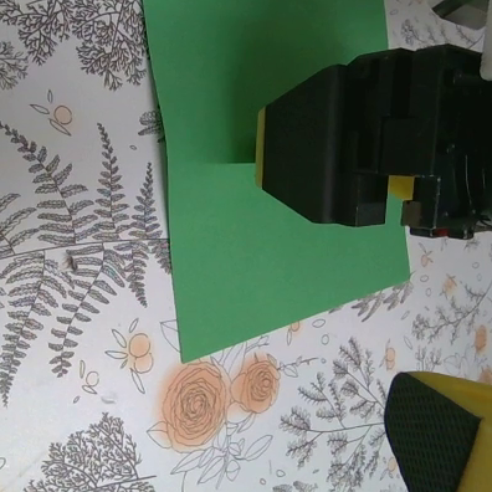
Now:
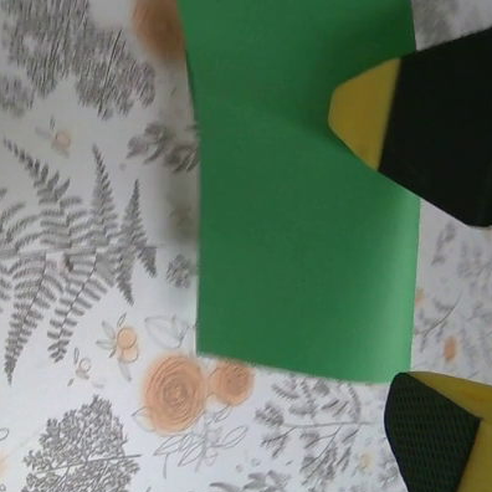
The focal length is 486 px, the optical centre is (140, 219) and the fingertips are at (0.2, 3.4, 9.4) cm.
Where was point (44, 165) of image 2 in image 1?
[41, 147]
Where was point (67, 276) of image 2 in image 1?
[71, 277]
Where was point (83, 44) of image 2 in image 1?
[86, 0]
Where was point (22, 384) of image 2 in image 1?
[20, 405]
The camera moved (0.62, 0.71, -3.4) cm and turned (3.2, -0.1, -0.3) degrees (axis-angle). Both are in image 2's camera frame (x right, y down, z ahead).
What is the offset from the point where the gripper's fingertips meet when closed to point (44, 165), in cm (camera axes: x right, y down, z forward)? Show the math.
In image 1: (41, 147)
Lens distortion: small
Without the rotation = (41, 147) rotated by (-3.2, 0.1, 0.3) degrees = (43, 174)
Disparity in y = 174 - 165 = 9 px, too small to triangulate
Estimated depth ~ 21.9 cm
Right of the camera = (x - centre x) * depth / focal length = (44 - 140) * 21.9 / 486 = -4.3 cm
Down from the camera = (y - centre y) * depth / focal length = (165 - 219) * 21.9 / 486 = -2.4 cm
Offset = (right, down, depth) - fingertips = (-4.3, -2.4, 21.9) - (0.2, 3.4, 9.4) = (-4.5, -5.8, 12.5) cm
Between the fingers? no
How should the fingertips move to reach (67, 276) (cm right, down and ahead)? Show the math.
In image 1: (71, 277)
Lens distortion: small
Without the rotation = (71, 277) rotated by (-3.2, 0.1, 0.3) degrees = (71, 304)
Disparity in y = 304 - 276 = 28 px
Pixels from centre = 304 - 219 = 85 px
Depth = (focal length * move down - pixels from centre * move ahead) / disparity = (486 * 0.71 - 85 * (-3.4)) / 28 = (345.06 - (-289)) / 28 = 634.06 / 28 = 22.6 cm
Right of the camera = (x - centre x) * depth / focal length = (67 - 140) * 22.6 / 486 = -3.4 cm
Down from the camera = (y - centre y) * depth / focal length = (276 - 219) * 22.6 / 486 = 2.7 cm
Offset = (right, down, depth) - fingertips = (-3.4, 2.7, 22.6) - (0.2, 3.4, 9.4) = (-3.6, -0.7, 13.2) cm
Between the fingers? no
